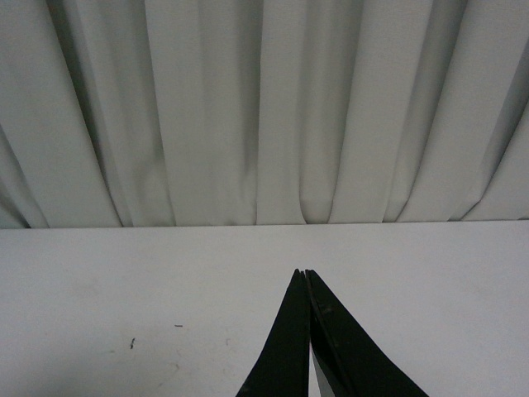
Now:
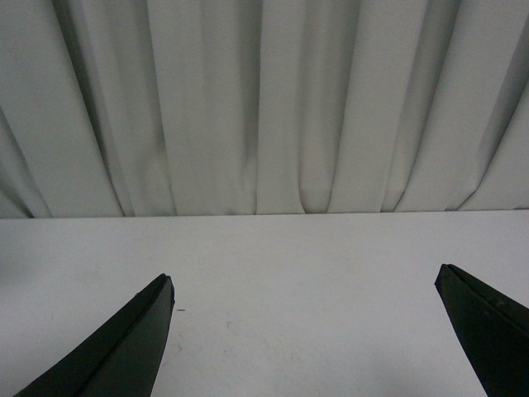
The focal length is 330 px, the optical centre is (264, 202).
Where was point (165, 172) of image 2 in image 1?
[164, 182]
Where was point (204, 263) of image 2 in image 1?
[203, 276]
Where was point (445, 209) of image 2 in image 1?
[448, 219]
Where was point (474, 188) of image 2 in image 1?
[478, 199]
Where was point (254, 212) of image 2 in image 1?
[255, 222]
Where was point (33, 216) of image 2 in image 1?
[30, 226]
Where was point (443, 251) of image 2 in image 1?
[446, 261]
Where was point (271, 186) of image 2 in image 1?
[271, 196]
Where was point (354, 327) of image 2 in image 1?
hidden
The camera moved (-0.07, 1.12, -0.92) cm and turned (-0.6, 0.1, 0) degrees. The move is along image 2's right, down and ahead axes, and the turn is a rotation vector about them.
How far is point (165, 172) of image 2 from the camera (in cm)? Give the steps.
In image 1: (164, 182)
Lens distortion: small
With the camera's turn undone = (164, 182) rotated by (0.6, -0.1, 0) degrees = (163, 179)
Shift in y = 179 - 172 = 7 px, too small to triangulate
Estimated depth ≈ 53.2 cm
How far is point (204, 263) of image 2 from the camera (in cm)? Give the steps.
In image 1: (203, 276)
Lens distortion: small
With the camera's turn undone = (203, 276) rotated by (0.6, -0.1, 0) degrees = (203, 272)
Shift in y = 272 - 263 = 9 px, too small to triangulate
Estimated depth ≈ 48.7 cm
